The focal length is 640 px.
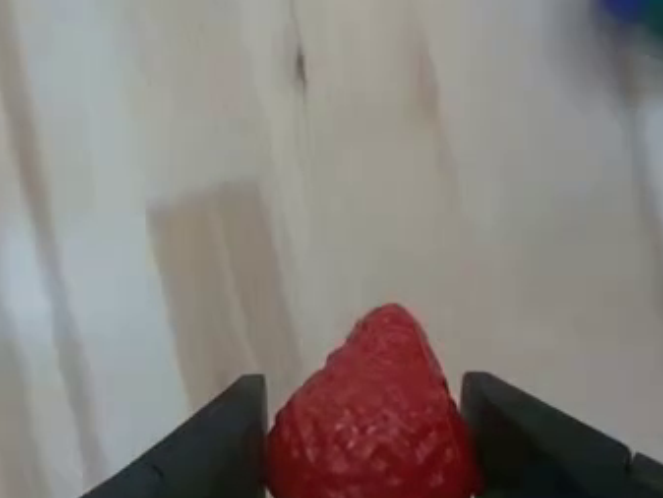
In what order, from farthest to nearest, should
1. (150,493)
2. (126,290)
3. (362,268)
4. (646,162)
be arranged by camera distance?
(126,290) > (362,268) > (646,162) > (150,493)

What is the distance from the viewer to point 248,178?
0.18m

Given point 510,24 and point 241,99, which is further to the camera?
point 241,99

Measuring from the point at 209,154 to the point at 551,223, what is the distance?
9.4cm

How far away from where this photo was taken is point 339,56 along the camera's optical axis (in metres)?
0.17

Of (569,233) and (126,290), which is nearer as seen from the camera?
(569,233)

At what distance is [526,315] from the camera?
16.0 cm

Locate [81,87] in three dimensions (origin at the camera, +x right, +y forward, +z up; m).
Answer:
(-0.076, 0.194, 0.049)

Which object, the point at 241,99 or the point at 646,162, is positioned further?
the point at 241,99

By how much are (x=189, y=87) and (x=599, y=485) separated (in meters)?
0.15

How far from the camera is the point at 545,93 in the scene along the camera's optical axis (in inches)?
6.18

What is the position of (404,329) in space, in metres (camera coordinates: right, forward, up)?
(0.011, 0.102, -0.013)

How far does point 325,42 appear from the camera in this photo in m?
0.17

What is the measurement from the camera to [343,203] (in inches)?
6.79

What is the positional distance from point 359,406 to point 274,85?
0.11 m

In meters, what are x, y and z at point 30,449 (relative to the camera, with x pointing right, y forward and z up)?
(-0.101, 0.206, -0.067)

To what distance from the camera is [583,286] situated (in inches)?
6.15

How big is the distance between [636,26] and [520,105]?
1.31 inches

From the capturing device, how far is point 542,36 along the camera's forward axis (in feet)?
0.52

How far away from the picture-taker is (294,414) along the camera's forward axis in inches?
3.55

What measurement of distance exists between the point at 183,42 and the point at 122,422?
0.380 feet

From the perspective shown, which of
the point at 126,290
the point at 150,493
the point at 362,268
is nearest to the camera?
the point at 150,493

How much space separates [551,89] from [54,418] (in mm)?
177
